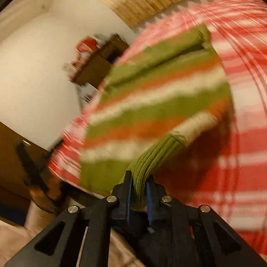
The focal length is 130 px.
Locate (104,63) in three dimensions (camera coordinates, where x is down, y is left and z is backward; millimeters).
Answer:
(-1037, 423, -1621)

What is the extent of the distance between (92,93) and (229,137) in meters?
2.018

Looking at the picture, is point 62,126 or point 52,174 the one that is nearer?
point 52,174

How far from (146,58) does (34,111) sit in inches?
67.07

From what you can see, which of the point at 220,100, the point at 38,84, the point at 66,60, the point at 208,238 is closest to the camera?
the point at 208,238

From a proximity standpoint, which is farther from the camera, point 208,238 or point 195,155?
point 195,155

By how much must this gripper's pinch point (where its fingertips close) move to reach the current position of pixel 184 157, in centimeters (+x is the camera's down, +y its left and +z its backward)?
(-1.6, -5.9, -1.9)

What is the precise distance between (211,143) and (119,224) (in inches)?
5.10

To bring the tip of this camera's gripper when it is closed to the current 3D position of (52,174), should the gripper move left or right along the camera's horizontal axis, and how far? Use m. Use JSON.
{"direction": "left", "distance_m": 0.219}

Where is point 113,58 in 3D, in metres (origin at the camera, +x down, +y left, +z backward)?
(-1.323, 0.353, -1.932)

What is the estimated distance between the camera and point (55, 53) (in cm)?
151.8

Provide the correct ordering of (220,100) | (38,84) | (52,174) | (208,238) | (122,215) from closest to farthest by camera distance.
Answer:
(208,238)
(122,215)
(220,100)
(52,174)
(38,84)

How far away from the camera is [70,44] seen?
1706 mm

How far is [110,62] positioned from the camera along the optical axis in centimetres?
186.6

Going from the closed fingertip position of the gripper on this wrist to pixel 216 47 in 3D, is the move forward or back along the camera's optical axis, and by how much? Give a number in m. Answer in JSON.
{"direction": "forward", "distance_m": 0.052}

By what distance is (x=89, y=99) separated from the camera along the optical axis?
1.930m

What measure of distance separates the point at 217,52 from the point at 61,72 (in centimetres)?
213.9

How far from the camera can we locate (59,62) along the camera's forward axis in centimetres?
158.8

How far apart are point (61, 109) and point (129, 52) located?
4.668ft

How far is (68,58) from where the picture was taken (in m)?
1.698

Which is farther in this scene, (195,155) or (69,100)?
(69,100)

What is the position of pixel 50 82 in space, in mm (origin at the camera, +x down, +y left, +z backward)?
(-799, 1263, -1493)

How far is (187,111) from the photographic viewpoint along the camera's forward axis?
6.55 inches

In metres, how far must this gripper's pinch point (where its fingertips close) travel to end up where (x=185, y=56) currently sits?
0.279

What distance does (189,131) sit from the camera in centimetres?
11.3

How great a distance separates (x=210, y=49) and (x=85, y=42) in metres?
2.308

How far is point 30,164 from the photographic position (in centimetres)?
21.5
